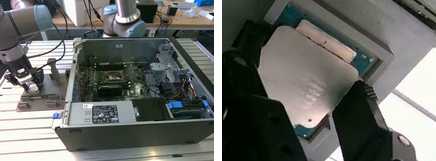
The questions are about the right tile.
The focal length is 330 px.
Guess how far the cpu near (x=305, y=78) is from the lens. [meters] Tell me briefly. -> About 0.147 m from the camera.
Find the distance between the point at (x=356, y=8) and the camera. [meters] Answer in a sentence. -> The point at (x=356, y=8) sits about 0.146 m away.
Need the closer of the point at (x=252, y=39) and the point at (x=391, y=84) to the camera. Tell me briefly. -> Going with the point at (x=252, y=39).
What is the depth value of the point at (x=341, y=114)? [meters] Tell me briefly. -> Roughly 0.151 m from the viewpoint.
